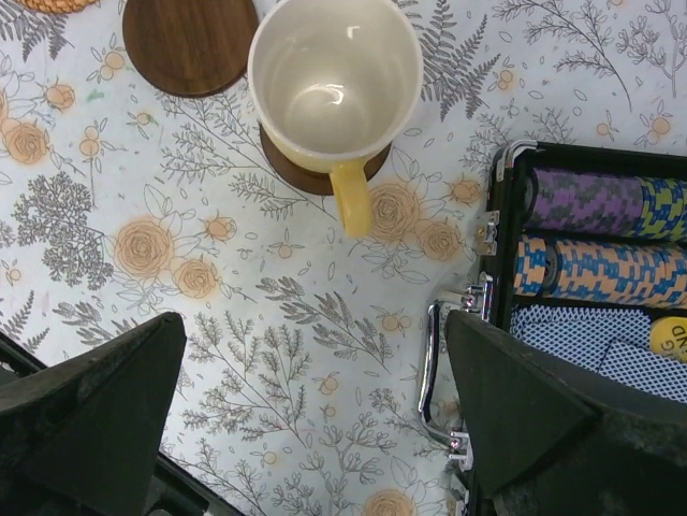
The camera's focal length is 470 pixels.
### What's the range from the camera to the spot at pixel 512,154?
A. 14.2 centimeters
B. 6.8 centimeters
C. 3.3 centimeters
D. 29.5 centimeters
D

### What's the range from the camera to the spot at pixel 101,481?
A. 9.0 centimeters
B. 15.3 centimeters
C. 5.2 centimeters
A

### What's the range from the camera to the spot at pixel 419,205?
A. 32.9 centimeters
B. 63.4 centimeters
A

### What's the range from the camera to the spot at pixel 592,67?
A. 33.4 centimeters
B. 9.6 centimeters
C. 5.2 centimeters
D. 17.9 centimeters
A

